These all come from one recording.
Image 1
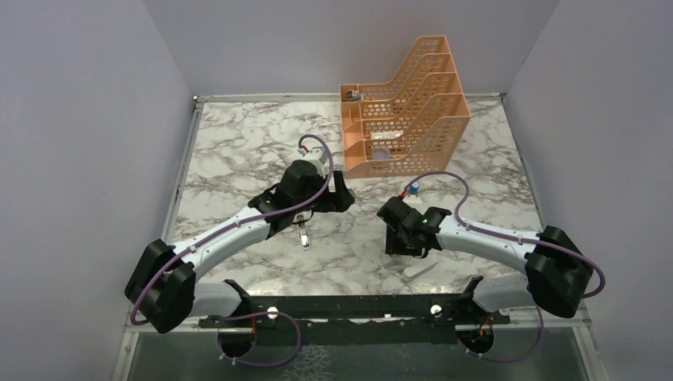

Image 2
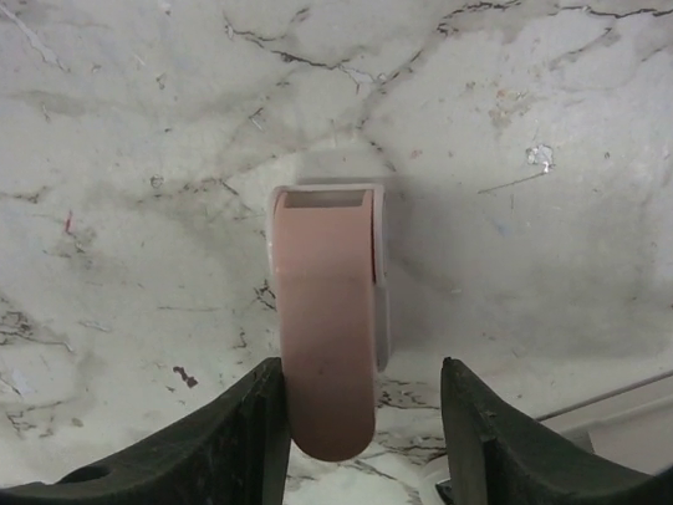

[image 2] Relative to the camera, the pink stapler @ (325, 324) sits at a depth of 5.0 in.
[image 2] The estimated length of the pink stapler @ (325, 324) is 2.8 in.
